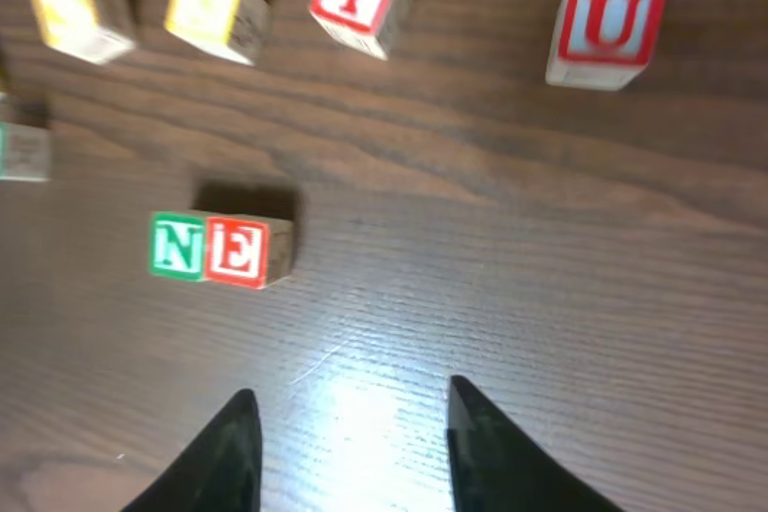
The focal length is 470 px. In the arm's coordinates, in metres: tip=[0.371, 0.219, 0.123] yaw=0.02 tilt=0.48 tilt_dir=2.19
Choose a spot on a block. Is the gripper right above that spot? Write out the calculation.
Block: at (606, 33)
Where the gripper would land: (420, 314)
Gap right in the picture ~ 0.068 m
Gap up in the picture ~ 0.108 m
Picture right, in the arm's axes = (cos(yaw), sin(yaw)) = (cos(0.02), sin(0.02)) = (1.000, 0.020)
Picture up, in the arm's axes = (-sin(yaw), cos(yaw)) = (-0.020, 1.000)
Move = gap right * picture right + gap up * picture up = 0.068 * (1.000, 0.020) + 0.108 * (-0.020, 1.000) = (0.066, 0.109) m
Target = tip + move = (0.371, 0.219) + (0.066, 0.109) = (0.437, 0.328) m
Length of the move = sqrt(0.066**2 + 0.109**2) = 0.127 m
Lined up (within 0.02 m)? 0.127 >= 0.02, so no
